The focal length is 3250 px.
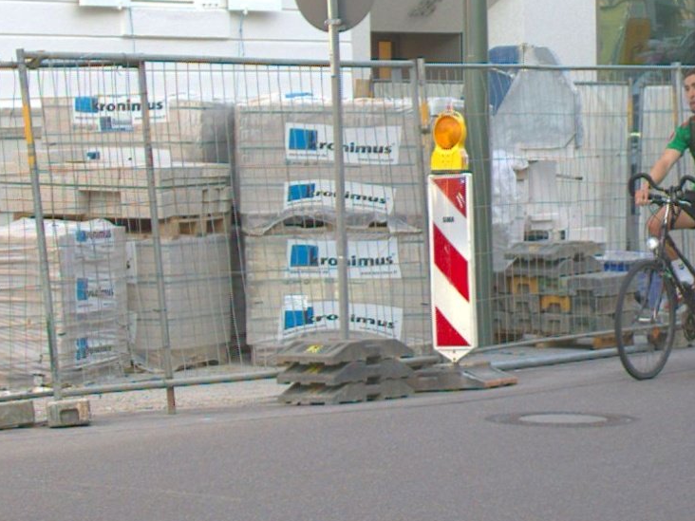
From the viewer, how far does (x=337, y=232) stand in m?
21.3

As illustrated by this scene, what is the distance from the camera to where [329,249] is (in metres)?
21.3

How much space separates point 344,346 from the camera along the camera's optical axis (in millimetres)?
18424

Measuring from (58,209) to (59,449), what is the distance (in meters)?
5.91

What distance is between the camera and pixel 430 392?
18.8 metres

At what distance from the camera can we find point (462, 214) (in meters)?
19.1

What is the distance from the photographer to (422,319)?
70.1 feet

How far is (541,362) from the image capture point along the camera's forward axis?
69.6 ft

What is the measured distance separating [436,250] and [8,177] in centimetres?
571

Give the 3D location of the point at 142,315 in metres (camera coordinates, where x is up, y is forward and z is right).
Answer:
(-0.34, 20.51, -1.29)

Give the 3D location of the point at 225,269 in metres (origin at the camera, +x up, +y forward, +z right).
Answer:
(-0.06, 21.13, -0.79)

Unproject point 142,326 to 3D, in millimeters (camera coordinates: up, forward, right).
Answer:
(-413, 20472, -1287)

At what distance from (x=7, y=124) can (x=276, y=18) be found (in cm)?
404

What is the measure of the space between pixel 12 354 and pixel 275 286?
244cm

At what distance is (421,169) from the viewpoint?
21366mm

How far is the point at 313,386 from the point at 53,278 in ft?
5.60

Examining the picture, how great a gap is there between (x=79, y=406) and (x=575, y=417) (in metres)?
2.57

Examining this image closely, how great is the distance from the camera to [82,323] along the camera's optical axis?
1727 cm
